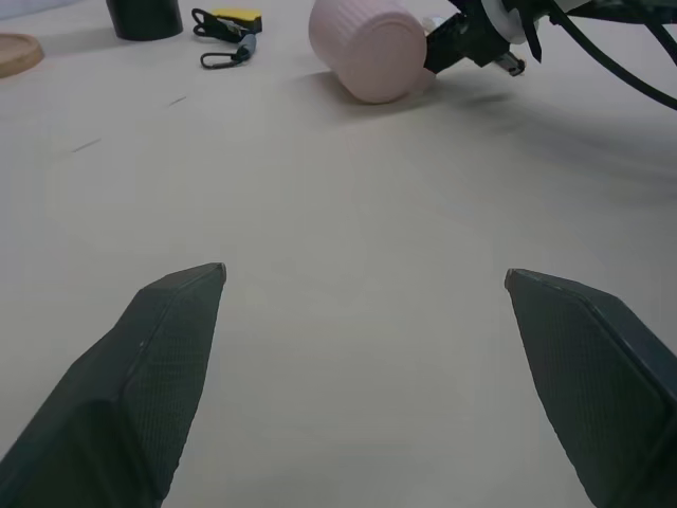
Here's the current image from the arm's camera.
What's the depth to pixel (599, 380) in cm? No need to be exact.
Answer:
7 cm
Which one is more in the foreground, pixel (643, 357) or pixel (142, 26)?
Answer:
Pixel (643, 357)
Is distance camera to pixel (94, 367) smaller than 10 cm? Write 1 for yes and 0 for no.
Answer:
1
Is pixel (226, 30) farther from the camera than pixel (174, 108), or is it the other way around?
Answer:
Pixel (226, 30)
